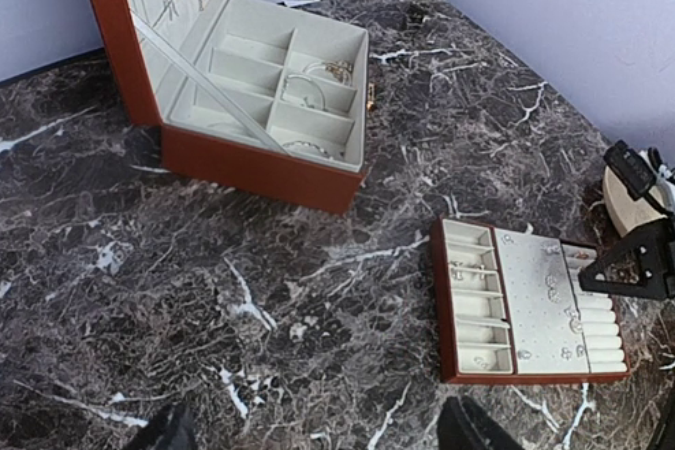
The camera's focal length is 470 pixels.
After a horizontal flip of this frame, like a selfie preview, where would the wooden box seen at (170, 18) appear: right or left? -> right
Which edge of the photo, right or left, is the wooden box seen at (170, 18) farther from? -> right
